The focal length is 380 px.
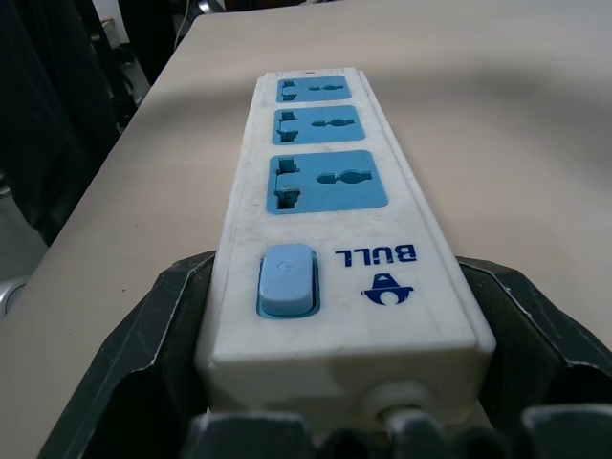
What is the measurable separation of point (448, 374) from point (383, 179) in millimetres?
56

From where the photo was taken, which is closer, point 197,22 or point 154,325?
point 154,325

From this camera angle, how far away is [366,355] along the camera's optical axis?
64mm

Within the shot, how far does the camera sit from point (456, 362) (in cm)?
6.5

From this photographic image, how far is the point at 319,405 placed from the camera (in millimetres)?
70

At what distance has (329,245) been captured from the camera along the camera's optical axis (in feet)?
0.270

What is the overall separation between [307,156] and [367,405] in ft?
0.244

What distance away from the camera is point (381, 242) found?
3.22 inches

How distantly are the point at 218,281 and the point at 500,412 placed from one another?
5.8 centimetres

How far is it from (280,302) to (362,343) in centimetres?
1.6

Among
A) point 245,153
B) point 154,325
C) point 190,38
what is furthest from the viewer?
point 190,38

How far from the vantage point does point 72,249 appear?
157 millimetres

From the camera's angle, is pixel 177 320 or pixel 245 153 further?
pixel 245 153

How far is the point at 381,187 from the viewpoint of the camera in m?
0.101

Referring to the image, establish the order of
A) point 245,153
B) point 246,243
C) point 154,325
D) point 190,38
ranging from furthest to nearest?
point 190,38 > point 245,153 > point 246,243 > point 154,325

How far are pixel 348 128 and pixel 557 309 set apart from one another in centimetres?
9.0

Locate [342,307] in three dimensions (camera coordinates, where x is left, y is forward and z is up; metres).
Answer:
(-0.008, 0.070, -0.014)

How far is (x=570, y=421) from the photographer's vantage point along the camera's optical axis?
0.043 meters

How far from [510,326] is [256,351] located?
0.044 meters

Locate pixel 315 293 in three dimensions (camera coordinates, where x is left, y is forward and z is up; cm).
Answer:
(-0.3, 7.3, -1.2)

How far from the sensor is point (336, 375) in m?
0.066

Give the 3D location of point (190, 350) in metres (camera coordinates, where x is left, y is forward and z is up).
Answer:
(0.019, 0.065, -0.021)
